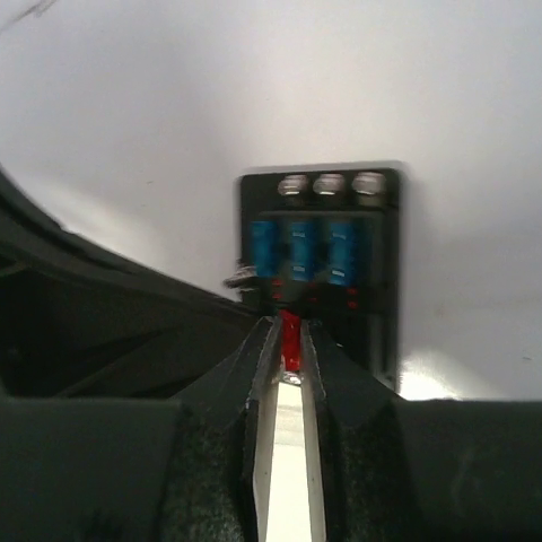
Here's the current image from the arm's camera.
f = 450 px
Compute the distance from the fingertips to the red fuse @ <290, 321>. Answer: roughly 0.4 centimetres
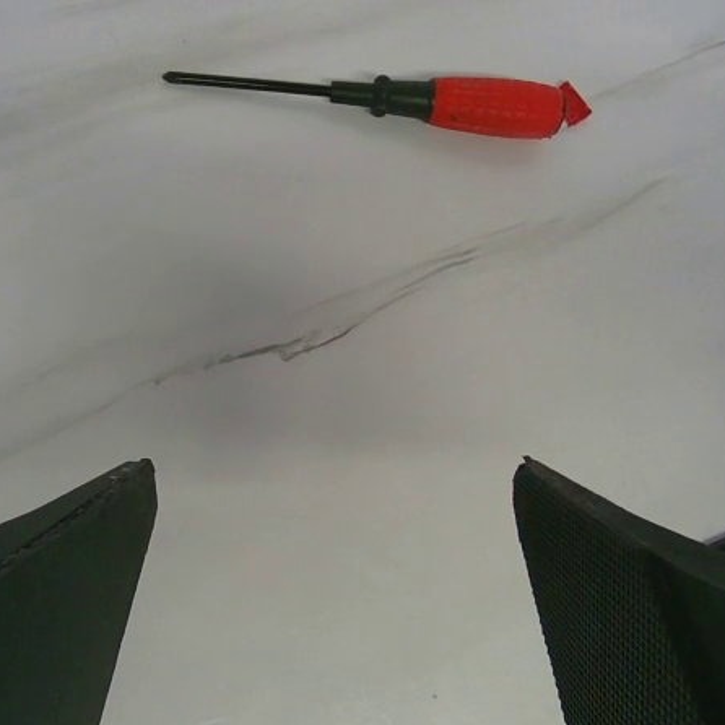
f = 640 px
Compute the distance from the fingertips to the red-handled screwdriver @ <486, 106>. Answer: roughly 18.8 centimetres
